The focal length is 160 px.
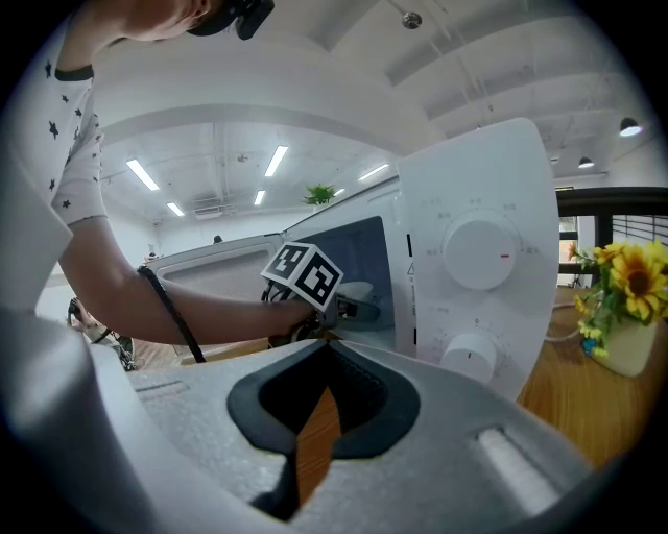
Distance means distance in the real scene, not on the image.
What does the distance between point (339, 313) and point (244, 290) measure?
25.1cm

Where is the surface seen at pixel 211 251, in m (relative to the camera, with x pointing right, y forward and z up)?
(-0.272, 0.302, 0.031)

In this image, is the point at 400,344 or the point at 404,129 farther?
the point at 404,129

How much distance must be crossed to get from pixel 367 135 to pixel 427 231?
2.144 meters

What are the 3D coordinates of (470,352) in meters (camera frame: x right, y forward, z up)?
(0.094, 0.079, -0.059)

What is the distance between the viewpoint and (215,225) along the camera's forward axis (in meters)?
4.661

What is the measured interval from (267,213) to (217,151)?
2.821 metres

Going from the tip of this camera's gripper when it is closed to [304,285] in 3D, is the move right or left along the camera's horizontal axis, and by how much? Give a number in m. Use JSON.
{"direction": "left", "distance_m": 0.027}

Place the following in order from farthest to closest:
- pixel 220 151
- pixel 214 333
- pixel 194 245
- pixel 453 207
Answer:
pixel 194 245
pixel 220 151
pixel 214 333
pixel 453 207

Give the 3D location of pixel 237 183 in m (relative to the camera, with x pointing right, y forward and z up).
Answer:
(-2.829, 3.953, 2.451)

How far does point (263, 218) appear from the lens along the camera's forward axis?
5213 mm

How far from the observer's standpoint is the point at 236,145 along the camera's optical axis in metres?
2.556

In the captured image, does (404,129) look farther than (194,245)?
No

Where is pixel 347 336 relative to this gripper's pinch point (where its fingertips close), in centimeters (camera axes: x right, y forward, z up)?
(3.2, 15.5, -7.1)

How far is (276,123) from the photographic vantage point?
3.677 feet

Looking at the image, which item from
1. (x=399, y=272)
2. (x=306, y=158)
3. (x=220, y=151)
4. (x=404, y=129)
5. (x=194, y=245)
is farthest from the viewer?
(x=194, y=245)

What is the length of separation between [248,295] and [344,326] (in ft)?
0.806

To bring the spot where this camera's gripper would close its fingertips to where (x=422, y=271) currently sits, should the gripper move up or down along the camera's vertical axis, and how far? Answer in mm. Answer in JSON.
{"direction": "up", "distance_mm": 49}

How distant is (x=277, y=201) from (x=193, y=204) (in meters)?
2.899

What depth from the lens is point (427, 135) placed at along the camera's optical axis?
2.342 meters

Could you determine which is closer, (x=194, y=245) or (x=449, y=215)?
(x=449, y=215)

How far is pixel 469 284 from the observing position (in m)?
0.068

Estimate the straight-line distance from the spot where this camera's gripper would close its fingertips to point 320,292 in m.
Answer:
0.094

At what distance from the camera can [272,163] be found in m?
2.807

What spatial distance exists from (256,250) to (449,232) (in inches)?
14.63

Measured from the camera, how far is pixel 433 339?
4.24 inches

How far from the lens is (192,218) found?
14.005 ft
